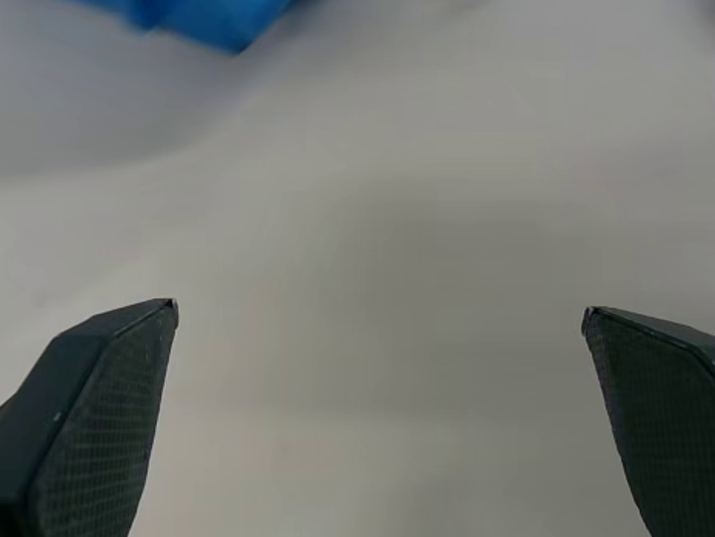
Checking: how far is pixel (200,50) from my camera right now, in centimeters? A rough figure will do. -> 21 centimeters.
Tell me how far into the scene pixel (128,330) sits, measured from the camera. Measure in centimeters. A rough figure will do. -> 8 centimeters.
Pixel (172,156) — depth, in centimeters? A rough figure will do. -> 18 centimeters.
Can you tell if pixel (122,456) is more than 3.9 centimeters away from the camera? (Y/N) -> Y.
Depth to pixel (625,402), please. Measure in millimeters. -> 86 millimeters.
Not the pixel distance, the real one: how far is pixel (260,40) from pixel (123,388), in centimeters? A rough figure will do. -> 16 centimeters.
